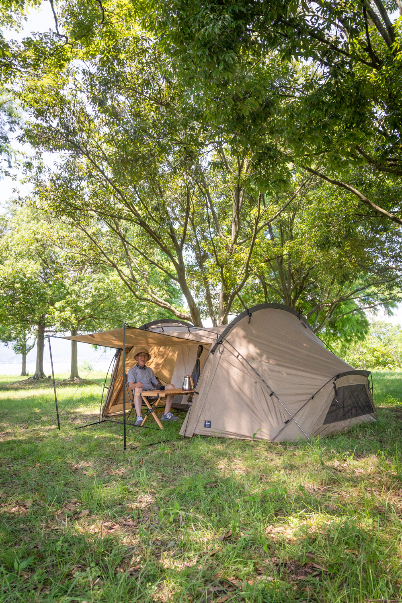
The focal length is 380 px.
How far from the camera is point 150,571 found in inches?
95.7

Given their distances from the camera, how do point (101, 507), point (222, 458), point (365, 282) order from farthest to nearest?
1. point (365, 282)
2. point (222, 458)
3. point (101, 507)

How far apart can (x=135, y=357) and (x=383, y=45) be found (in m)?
6.32

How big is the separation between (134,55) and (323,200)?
5243mm

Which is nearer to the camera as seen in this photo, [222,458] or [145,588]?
[145,588]

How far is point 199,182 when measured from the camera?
9062 mm

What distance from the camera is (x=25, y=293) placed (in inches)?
579

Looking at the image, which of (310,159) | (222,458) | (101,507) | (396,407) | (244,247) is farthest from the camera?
(244,247)

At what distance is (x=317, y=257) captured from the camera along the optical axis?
32.8 ft

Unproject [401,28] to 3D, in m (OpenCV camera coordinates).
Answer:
(2.34, -3.18, 4.37)

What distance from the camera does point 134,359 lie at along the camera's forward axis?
320 inches

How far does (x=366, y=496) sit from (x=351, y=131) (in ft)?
14.2

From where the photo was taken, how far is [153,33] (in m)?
5.72

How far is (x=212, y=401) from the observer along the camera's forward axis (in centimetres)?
590

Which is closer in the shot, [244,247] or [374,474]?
[374,474]

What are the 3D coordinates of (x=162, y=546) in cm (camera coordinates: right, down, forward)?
(-28, 179, 274)

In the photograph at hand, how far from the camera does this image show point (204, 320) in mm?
17984

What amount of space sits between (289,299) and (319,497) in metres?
9.72

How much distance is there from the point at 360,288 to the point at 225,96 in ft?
31.3

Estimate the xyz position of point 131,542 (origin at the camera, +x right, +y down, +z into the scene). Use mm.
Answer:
(-522, 1802, 2805)

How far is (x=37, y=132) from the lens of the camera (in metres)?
7.94

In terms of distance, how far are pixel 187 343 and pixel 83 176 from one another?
481 cm

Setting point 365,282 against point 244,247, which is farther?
point 365,282
